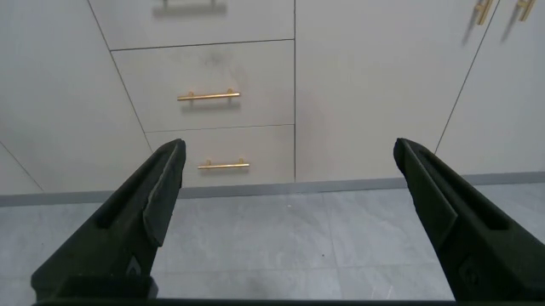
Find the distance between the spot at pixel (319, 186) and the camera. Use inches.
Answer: ~37.4 inches
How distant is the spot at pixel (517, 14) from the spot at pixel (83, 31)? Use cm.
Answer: ~93.3 centimetres
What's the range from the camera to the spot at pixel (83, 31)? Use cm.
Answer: ~57.9 centimetres
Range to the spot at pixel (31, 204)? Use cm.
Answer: ~99.4 centimetres
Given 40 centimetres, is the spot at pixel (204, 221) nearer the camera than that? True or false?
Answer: false
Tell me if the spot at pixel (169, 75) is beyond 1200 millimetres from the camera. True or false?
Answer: false
